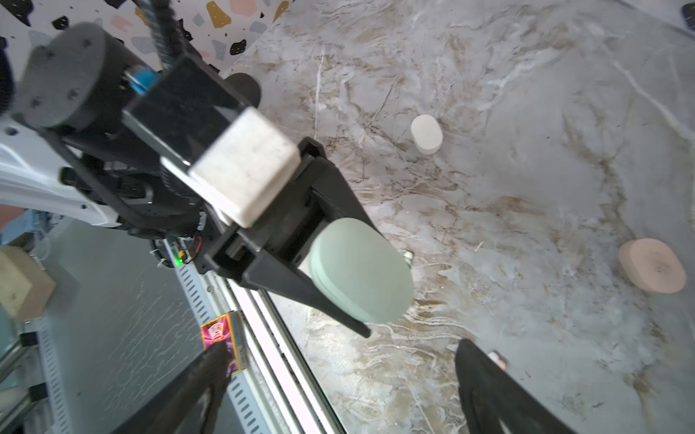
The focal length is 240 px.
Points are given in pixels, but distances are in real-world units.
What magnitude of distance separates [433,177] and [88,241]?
76.8 cm

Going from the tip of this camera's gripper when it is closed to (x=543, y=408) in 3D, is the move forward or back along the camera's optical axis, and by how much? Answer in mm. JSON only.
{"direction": "back", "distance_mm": 31}

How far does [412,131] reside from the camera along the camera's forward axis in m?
0.390

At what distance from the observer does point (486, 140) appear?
380mm

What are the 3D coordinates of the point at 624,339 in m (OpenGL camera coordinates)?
(0.338, -0.139, -0.289)

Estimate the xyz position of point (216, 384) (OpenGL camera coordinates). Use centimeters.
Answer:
(-4.5, -5.6, -8.5)

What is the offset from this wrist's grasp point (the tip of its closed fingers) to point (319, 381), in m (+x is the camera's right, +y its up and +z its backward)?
(-0.035, -0.188, -0.277)

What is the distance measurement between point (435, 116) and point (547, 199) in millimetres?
202

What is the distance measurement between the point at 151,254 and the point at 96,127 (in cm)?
48.6

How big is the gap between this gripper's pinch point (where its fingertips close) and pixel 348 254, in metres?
0.049

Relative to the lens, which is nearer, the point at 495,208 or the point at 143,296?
the point at 495,208

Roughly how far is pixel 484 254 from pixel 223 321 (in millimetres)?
425

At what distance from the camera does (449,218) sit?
1.216 feet

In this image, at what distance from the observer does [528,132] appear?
1.200 feet

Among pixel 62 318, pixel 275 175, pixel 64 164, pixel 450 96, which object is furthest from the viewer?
pixel 62 318

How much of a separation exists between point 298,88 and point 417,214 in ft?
1.122

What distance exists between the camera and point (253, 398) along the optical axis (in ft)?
1.275

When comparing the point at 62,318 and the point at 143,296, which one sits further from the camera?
the point at 62,318

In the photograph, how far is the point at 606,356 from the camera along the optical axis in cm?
29.0

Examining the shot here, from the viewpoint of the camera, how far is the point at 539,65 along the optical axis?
0.382 m

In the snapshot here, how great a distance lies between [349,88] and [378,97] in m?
0.062

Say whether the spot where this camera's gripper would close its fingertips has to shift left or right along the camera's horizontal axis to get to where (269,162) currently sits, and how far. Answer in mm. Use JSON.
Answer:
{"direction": "left", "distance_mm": 23}

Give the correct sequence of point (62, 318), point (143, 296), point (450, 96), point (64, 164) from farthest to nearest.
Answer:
point (62, 318), point (143, 296), point (450, 96), point (64, 164)

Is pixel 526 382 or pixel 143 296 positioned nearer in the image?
pixel 526 382

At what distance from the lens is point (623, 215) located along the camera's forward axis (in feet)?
1.033

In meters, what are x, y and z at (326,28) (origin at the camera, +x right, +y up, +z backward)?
(-0.035, 0.371, -0.513)

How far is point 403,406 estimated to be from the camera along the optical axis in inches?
13.20
